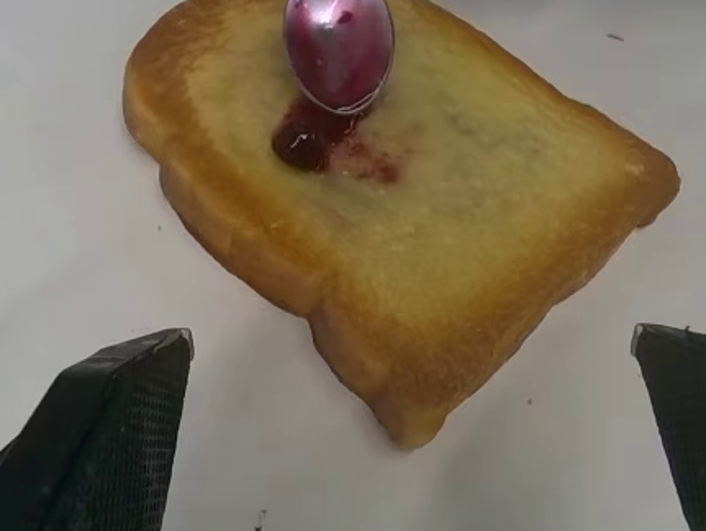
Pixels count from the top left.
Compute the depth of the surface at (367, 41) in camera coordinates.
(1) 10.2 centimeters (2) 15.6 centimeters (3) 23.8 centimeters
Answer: 2
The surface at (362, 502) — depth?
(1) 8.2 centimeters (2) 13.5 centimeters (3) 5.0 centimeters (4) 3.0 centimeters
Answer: 2
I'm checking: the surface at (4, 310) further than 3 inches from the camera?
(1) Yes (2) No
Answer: 1
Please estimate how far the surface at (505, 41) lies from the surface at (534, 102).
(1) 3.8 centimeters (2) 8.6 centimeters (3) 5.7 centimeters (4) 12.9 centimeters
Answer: 3
